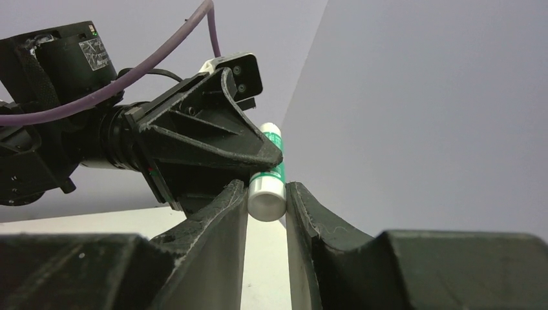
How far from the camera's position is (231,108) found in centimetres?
18.1

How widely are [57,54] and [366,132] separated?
611 millimetres

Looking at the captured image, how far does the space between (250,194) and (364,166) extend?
594 mm

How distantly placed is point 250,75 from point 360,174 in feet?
1.628

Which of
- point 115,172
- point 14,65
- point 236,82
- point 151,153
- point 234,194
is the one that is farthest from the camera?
point 115,172

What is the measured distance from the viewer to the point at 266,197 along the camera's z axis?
0.422 ft

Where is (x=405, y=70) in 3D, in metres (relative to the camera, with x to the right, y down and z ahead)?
(0.286, -0.179, 0.596)

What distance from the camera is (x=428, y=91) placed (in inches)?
22.08

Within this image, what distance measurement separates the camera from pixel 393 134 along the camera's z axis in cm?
62.0

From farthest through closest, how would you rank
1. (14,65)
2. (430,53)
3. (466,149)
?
1. (430,53)
2. (466,149)
3. (14,65)

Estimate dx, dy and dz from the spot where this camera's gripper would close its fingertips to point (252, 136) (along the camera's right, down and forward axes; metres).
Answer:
(-0.008, -0.028, 0.007)

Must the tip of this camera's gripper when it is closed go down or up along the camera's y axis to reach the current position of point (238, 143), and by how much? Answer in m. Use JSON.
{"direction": "up", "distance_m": 0.024}

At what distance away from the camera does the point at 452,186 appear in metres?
0.531

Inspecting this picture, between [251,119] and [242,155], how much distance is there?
2.312 feet

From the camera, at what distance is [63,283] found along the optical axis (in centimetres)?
2.9

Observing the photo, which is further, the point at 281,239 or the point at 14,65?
the point at 281,239

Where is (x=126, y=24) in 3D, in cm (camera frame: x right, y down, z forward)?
(-28.3, -25.2, 53.9)

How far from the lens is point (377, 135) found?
0.651 m

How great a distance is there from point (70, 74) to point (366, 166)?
0.610m

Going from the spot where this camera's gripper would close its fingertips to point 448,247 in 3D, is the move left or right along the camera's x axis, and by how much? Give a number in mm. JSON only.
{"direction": "right", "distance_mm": 24}

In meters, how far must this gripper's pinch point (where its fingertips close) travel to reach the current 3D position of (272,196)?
0.021

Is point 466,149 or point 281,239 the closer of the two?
point 466,149

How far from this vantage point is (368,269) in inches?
1.51

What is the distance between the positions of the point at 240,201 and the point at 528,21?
57.6 cm

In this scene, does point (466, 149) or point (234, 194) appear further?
point (466, 149)

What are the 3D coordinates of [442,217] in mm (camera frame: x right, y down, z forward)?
(334, 123, 544)

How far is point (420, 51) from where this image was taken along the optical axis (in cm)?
56.9
